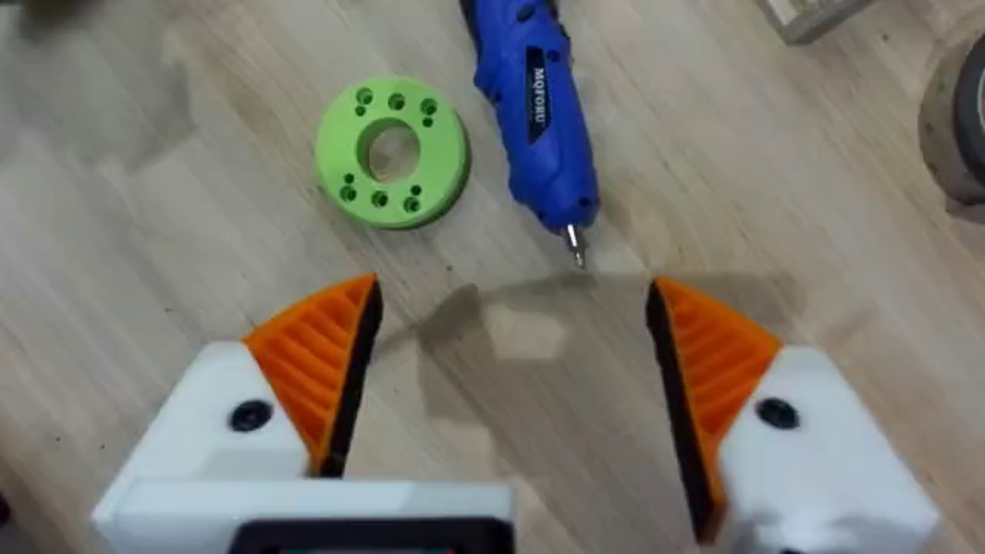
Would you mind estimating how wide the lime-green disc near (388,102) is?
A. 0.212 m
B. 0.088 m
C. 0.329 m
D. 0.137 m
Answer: B. 0.088 m
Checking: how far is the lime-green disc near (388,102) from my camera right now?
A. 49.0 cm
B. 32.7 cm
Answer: B. 32.7 cm
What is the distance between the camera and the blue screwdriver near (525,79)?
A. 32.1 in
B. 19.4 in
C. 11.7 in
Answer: C. 11.7 in
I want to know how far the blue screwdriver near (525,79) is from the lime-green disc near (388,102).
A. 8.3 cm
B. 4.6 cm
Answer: A. 8.3 cm
